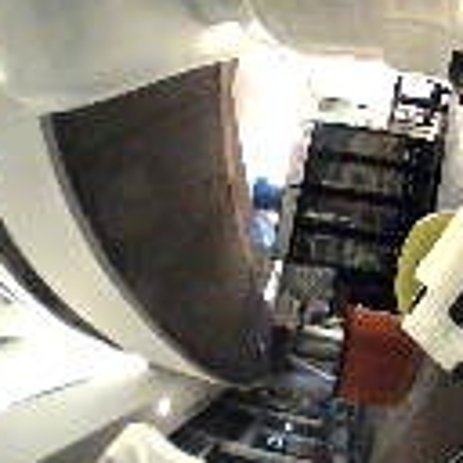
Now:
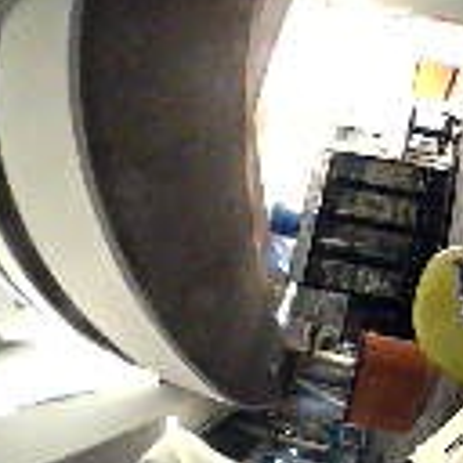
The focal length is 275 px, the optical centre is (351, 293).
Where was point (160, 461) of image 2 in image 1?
[119, 460]
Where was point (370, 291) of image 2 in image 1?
[357, 264]
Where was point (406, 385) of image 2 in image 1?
[395, 358]
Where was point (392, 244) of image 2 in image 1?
[378, 216]
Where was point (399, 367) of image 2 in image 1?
[387, 340]
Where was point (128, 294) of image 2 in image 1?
[108, 280]
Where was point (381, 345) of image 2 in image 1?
[369, 319]
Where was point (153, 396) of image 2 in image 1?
[143, 381]
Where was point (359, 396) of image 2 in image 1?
[349, 370]
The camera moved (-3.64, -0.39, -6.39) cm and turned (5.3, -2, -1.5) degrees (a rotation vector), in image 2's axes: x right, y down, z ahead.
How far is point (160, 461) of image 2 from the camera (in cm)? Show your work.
Match in image 1: (119, 460)
Lens distortion: too large to triangulate
Depth ≈ 36.6 cm
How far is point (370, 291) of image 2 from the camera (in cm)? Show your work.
Match in image 1: (357, 264)
Lens distortion: small
With the camera's turn undone = (357, 264) rotated by (-5.3, 2, 1.5) degrees = (367, 290)
Disparity in x = 367 − 370 = -3 px, too small to triangulate
Depth ≈ 346.6 cm
